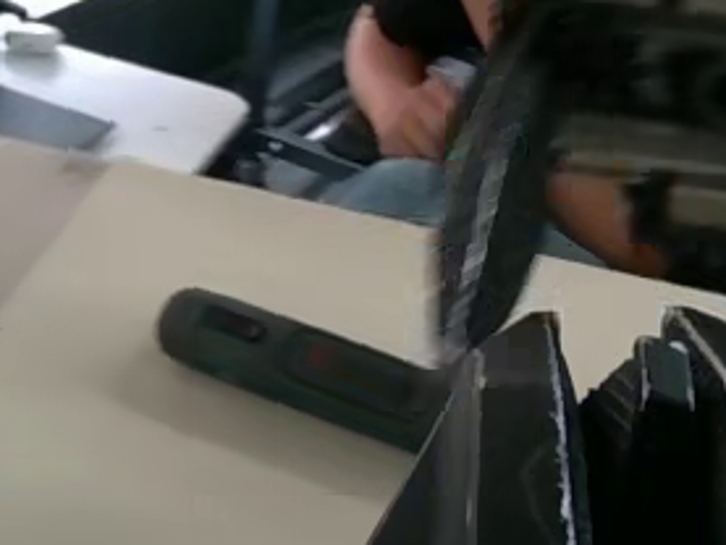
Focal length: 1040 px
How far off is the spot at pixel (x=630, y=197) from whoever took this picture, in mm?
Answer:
183 mm.
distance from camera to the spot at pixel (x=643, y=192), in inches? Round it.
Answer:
It's about 7 in away.
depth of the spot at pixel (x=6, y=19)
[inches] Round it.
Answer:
Estimated at 43 in.
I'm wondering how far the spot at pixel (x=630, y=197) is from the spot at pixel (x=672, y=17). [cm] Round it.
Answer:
I get 4 cm.
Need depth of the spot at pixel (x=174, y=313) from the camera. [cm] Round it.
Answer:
It's about 47 cm away.
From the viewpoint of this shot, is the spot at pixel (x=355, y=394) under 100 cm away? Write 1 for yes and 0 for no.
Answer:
1
